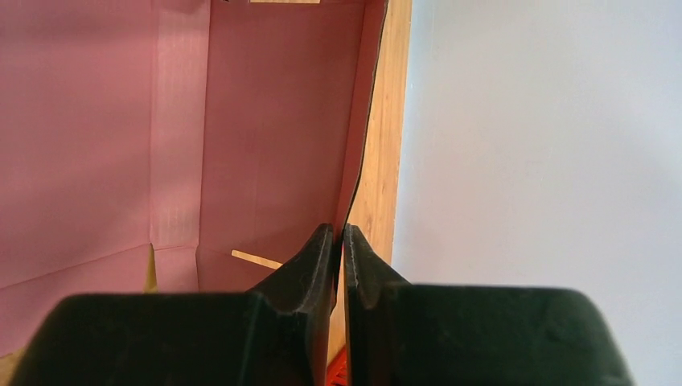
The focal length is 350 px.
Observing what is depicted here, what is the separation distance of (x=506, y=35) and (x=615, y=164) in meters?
0.254

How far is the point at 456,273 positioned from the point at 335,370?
0.365 meters

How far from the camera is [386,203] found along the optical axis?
60.1cm

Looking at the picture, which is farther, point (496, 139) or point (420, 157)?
point (420, 157)

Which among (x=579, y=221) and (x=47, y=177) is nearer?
(x=47, y=177)

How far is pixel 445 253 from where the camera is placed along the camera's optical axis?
2.328ft

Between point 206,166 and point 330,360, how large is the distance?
39.0 cm

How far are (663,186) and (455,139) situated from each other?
30.1 cm

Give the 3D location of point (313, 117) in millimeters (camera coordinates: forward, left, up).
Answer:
(160, 11, 34)

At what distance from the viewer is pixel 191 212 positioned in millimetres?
186

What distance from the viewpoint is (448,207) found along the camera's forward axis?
65.8cm

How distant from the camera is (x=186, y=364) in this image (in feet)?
0.098

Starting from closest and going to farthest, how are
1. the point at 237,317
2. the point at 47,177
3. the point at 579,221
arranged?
the point at 237,317 → the point at 47,177 → the point at 579,221

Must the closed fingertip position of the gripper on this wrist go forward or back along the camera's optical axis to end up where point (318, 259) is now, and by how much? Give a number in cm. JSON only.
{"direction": "back", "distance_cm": 4.8}

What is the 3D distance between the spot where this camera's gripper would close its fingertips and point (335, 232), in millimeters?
11

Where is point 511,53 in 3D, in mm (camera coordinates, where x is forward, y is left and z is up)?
(501, -256, 201)

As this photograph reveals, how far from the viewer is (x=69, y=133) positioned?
0.126 m

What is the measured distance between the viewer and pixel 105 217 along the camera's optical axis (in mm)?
145

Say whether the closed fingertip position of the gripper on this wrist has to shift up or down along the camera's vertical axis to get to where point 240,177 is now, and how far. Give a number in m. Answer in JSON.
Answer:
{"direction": "up", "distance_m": 0.025}

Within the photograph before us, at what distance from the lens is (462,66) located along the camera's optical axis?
0.536 metres

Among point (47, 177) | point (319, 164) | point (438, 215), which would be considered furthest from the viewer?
point (438, 215)

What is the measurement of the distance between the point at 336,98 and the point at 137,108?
87 millimetres

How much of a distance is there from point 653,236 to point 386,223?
0.416 m

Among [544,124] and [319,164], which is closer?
[319,164]

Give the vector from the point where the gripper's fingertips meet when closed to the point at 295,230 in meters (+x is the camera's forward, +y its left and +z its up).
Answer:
(0.020, 0.015, -0.001)

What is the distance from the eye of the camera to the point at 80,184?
0.133 metres

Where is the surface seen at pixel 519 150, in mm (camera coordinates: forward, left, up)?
(559, -297, 65)
